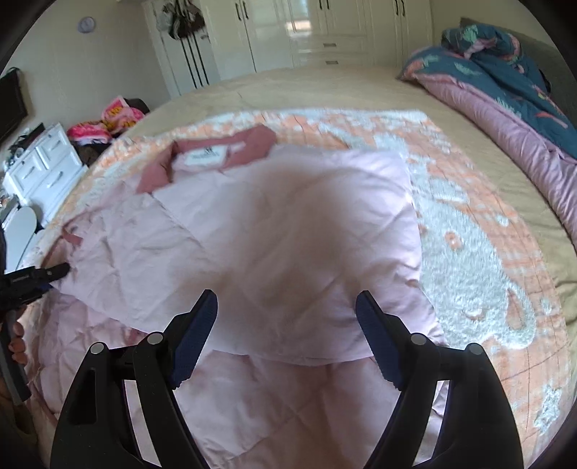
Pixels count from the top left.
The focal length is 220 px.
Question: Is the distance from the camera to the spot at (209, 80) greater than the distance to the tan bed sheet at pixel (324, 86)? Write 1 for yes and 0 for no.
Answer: 1

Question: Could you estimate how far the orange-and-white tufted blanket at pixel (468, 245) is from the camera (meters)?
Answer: It's 0.175 meters away.

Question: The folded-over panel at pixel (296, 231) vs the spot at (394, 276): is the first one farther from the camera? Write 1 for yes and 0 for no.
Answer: 1

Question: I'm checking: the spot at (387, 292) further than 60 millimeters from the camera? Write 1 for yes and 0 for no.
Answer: 1

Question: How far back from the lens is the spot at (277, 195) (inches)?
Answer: Close to 7.1 inches.

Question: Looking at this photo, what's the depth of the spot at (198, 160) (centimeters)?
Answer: Roughly 31.7 centimeters.

